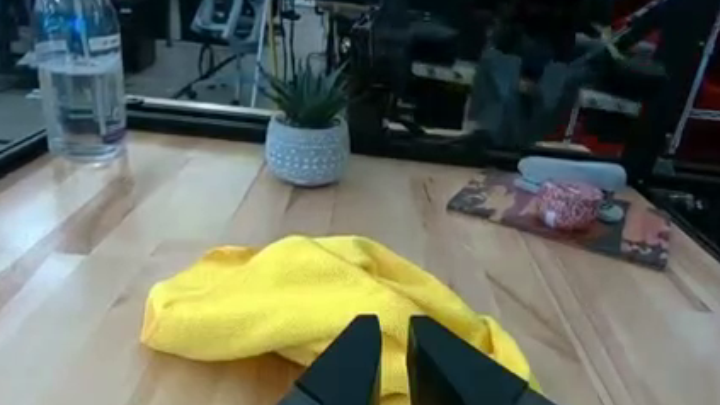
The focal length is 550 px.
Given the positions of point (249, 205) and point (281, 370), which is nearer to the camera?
point (281, 370)

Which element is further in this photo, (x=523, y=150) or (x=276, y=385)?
(x=523, y=150)

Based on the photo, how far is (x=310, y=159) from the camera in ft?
2.074

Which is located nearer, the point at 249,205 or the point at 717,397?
the point at 717,397

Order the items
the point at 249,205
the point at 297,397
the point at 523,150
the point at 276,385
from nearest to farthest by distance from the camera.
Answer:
the point at 297,397
the point at 276,385
the point at 249,205
the point at 523,150

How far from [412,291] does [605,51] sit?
22.7cm

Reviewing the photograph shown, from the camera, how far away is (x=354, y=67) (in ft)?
2.296

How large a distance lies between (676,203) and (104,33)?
771 mm

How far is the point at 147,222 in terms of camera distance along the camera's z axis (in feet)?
1.686

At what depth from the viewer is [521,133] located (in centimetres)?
39.8

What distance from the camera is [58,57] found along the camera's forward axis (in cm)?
59.0

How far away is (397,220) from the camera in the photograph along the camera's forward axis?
57.5 centimetres

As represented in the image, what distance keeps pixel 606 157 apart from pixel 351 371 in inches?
31.54

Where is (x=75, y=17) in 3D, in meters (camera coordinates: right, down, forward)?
(-0.301, -0.195, 0.585)

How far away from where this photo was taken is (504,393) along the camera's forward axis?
7.0 centimetres

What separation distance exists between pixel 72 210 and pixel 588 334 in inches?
18.53

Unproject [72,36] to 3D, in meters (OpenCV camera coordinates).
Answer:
(-0.306, -0.176, 0.587)

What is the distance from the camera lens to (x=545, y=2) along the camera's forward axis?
398mm

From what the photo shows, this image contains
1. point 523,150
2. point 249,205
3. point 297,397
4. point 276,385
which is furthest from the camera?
point 523,150

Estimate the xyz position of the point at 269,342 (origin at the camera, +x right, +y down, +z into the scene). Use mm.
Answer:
(-53, 82, 317)

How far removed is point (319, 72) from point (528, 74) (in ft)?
0.975

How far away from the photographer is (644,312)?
1.496ft

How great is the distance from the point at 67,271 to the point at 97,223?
0.290 feet
